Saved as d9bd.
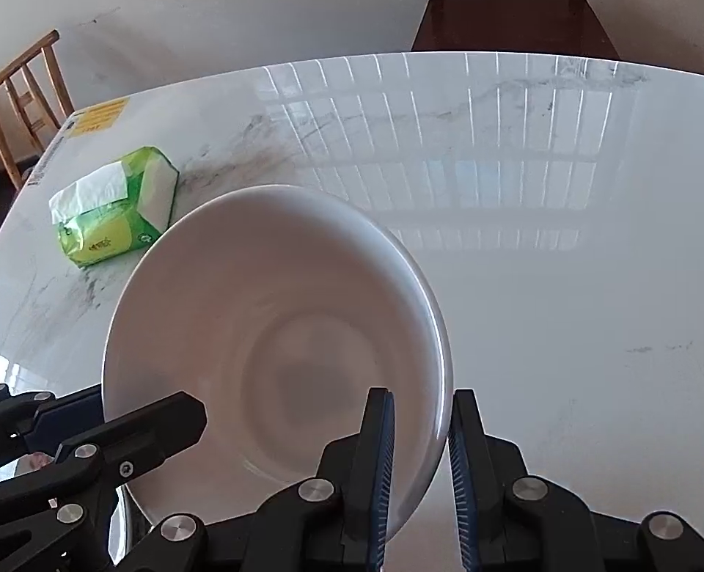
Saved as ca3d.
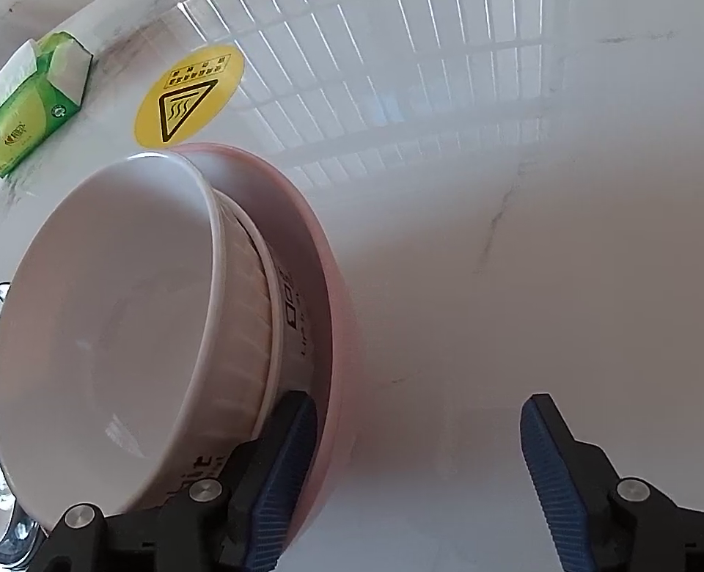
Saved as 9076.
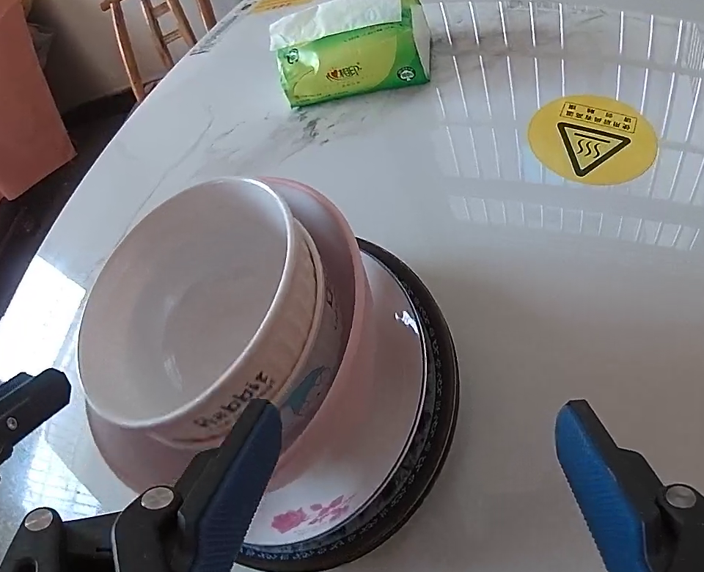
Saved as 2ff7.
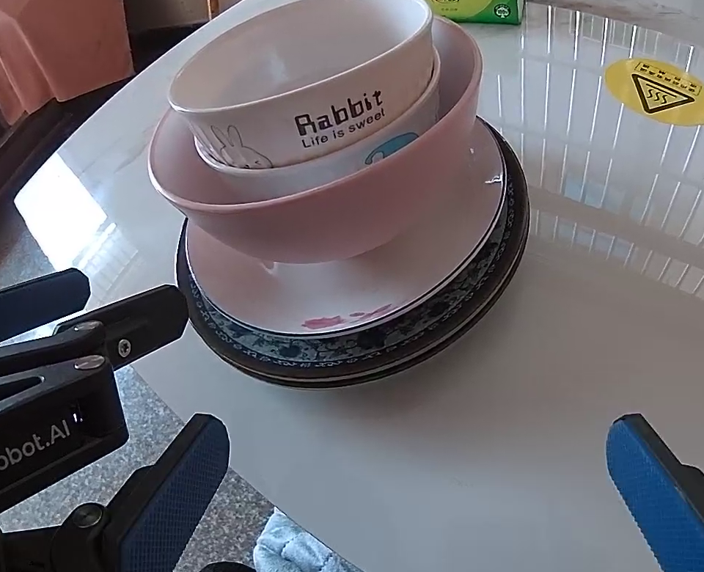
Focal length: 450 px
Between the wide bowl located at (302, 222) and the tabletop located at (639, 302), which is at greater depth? The tabletop
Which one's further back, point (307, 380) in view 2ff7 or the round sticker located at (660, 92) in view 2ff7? The round sticker located at (660, 92) in view 2ff7
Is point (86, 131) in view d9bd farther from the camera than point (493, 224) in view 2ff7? Yes
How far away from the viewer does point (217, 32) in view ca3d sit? 31.9 cm
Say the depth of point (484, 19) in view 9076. 40.2 cm
